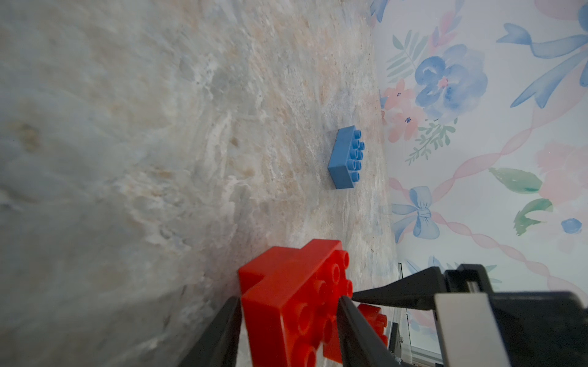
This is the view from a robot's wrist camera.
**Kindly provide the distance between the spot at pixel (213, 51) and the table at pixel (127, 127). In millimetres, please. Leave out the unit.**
57

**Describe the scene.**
A black gripper is at red toy bricks near the bottom of the view, over a mottled grey-beige surface. A blue toy brick lies further away on the same surface. Behind it is a pale covering printed with flowers, ribbons and bows in blue, pink and green.

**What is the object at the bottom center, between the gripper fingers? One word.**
Brick

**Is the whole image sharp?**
No, parts of it look soft, especially the surface on the left.

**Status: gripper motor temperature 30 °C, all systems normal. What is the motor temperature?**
30 °C

